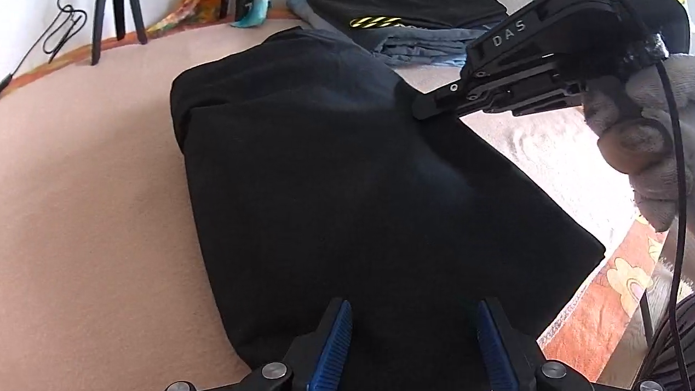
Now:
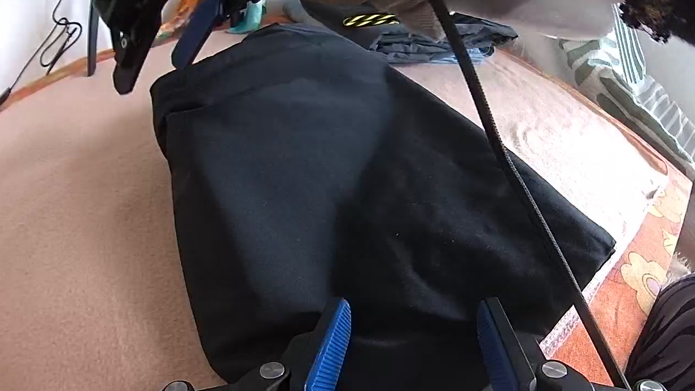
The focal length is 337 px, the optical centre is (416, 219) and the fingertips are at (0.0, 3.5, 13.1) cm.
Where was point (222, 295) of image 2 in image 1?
[244, 291]
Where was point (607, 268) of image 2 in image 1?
[595, 272]
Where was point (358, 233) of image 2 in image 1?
[364, 232]
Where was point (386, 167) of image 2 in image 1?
[393, 170]
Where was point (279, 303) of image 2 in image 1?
[293, 298]
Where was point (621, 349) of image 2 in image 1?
[604, 347]
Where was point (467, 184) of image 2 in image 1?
[467, 187]
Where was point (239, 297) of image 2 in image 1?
[258, 290]
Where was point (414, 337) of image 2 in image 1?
[416, 333]
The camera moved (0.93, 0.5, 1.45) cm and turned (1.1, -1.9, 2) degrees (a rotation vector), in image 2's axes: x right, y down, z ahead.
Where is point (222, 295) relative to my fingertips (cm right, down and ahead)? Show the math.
Same point in image 1: (244, 291)
Lens distortion: too large to triangulate
Estimated depth ~ 11.3 cm
Right of the camera ~ -7.5 cm
Down from the camera ~ 3.0 cm
From the fingertips = (right, down, depth) - fingertips = (-7.5, 3.0, 11.3) - (0.0, 3.5, 13.1) = (-7.5, -0.5, -1.8) cm
Is that point where the fingertips would close? no
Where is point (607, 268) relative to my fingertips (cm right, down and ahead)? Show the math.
Same point in image 1: (595, 272)
Lens distortion: too large to triangulate
Estimated depth ~ 21.3 cm
Right of the camera ~ 13.8 cm
Down from the camera ~ 3.5 cm
From the fingertips = (right, down, depth) - fingertips = (13.8, 3.5, 21.3) - (0.0, 3.5, 13.1) = (13.8, 0.0, 8.2) cm
Is that point where the fingertips would close? no
